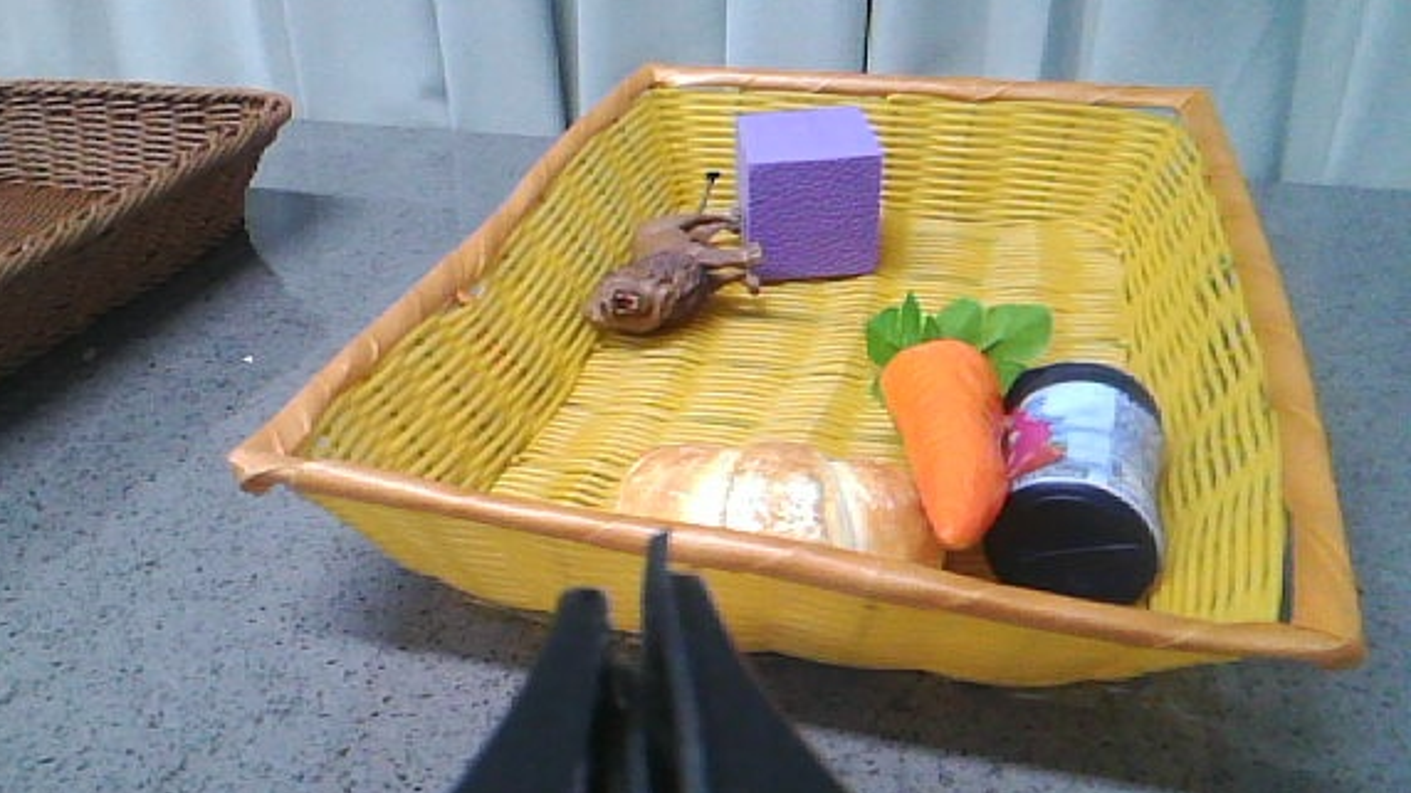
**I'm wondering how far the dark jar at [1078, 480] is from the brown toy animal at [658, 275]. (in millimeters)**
about 216 mm

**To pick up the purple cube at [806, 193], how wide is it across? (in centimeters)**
about 6.4 cm

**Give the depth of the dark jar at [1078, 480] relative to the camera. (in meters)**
about 0.343 m

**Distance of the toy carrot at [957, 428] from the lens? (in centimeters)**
about 35.6 cm

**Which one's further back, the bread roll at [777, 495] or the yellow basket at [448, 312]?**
the yellow basket

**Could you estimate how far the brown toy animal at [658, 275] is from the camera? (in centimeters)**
about 51.6 cm

